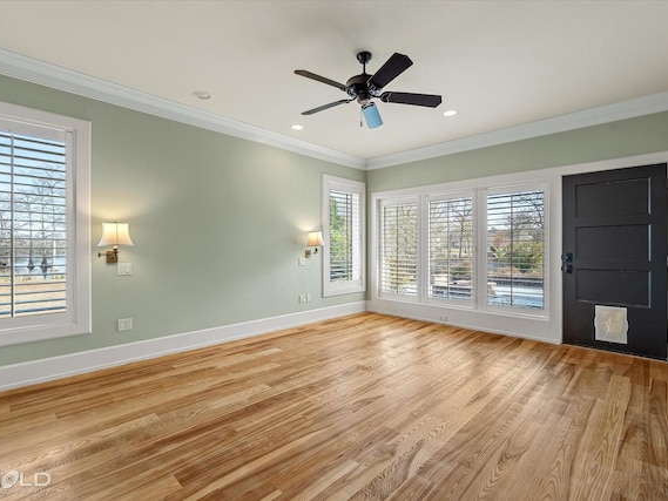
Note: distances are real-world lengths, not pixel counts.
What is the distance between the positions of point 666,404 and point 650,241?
190 centimetres

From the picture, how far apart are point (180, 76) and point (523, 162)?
170 inches

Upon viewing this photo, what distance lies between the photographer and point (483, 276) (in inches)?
196

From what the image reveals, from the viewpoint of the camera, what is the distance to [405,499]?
169 cm

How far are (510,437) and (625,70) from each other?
3429mm

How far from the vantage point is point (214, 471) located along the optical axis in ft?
6.36

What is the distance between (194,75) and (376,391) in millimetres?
3426

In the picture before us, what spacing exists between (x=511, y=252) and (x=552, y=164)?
1.26m

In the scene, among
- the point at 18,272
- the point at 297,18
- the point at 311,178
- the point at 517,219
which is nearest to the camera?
the point at 297,18

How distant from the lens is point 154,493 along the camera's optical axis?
1.77 meters

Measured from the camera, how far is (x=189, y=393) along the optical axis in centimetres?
297

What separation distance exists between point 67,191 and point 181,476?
292cm

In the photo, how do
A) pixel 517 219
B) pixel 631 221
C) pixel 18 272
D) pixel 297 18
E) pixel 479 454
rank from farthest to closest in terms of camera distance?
pixel 517 219 → pixel 631 221 → pixel 18 272 → pixel 297 18 → pixel 479 454

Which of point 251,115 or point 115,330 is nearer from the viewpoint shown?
point 115,330

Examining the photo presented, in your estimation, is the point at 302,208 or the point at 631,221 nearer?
the point at 631,221

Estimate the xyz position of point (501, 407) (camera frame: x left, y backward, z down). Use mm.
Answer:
(-1319, -2611, 1233)

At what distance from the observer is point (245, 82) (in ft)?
11.4

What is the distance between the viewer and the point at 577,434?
2208mm

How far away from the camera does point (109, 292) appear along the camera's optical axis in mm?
3630

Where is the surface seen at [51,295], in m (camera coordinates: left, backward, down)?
(2.65, -3.29, 0.42)

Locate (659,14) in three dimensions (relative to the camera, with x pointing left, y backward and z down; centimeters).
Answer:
(-231, -232, -167)

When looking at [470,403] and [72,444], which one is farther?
[470,403]

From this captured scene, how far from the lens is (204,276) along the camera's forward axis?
14.3 ft
